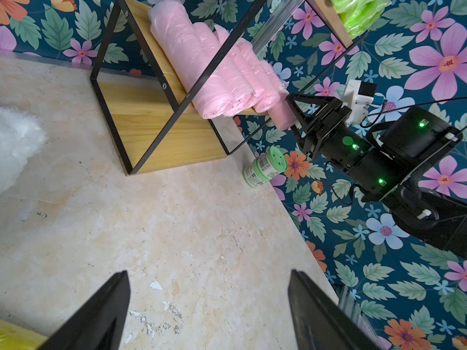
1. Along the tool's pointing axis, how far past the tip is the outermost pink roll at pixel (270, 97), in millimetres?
Depth-wise, along the approach, the outermost pink roll at pixel (270, 97) lies in front of the fingers by 333 millimetres.
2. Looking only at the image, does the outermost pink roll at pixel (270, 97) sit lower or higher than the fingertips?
In the image, the outermost pink roll at pixel (270, 97) appears higher than the fingertips.
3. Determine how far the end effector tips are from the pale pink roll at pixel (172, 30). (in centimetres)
The distance separating the pale pink roll at pixel (172, 30) from the fingertips is 28.2 centimetres.
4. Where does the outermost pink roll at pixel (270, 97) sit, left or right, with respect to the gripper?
To center on the outermost pink roll at pixel (270, 97), the arm must translate right.
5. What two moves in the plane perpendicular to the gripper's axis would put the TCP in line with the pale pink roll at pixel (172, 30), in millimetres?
The sideways and vertical offset from the gripper's axis to the pale pink roll at pixel (172, 30) is 53 millimetres to the left and 109 millimetres up.
